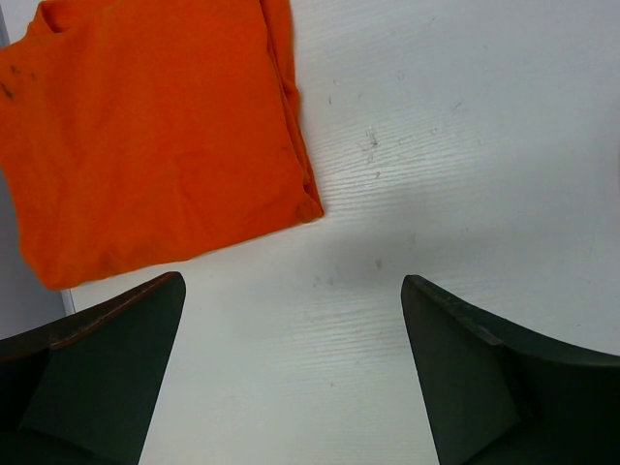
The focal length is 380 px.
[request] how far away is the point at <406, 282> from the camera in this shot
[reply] about 146 mm
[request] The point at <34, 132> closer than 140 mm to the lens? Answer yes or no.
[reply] no
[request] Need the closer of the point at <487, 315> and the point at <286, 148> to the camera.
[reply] the point at <487, 315>
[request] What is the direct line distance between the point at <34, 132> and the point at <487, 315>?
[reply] about 353 mm
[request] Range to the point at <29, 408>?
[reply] about 67 mm
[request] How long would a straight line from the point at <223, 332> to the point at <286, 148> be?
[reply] about 160 mm
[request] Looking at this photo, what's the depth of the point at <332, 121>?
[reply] about 271 mm
